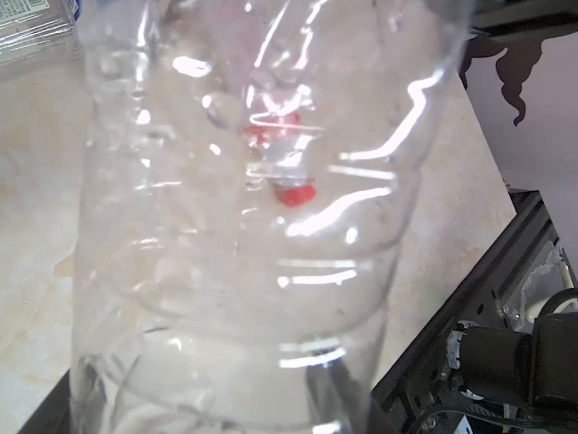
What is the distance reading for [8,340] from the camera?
0.653 ft

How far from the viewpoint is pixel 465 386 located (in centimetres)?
44.5

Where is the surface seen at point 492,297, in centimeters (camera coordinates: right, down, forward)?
(23.1, 8.3, 53.0)

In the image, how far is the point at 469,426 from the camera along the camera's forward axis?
1.519 ft

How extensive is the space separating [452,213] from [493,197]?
0.341 ft

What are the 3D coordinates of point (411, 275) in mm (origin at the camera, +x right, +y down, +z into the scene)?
(123, 54, 451)

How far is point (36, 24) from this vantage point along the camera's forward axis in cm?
16.9

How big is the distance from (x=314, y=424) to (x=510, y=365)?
37.5 cm

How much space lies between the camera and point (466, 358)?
0.442 m

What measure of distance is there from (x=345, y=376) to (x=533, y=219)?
635 mm

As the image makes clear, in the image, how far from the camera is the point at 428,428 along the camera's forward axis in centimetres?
41.7

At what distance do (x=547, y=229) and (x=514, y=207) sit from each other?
62mm

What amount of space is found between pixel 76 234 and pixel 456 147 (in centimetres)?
48.6

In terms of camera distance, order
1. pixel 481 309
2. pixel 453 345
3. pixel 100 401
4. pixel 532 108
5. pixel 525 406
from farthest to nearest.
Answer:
pixel 532 108 > pixel 481 309 > pixel 453 345 > pixel 525 406 > pixel 100 401

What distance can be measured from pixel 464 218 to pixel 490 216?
0.061 m

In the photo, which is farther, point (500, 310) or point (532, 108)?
point (532, 108)

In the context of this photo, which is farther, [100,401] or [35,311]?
[35,311]

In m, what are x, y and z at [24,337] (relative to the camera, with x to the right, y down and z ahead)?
(-0.159, 0.069, 0.205)

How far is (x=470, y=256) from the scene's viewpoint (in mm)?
530

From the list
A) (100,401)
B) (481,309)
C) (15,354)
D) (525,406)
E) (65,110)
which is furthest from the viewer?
(481,309)

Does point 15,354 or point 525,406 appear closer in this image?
point 15,354

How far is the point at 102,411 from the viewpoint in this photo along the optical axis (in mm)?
77

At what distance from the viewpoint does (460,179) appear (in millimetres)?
539
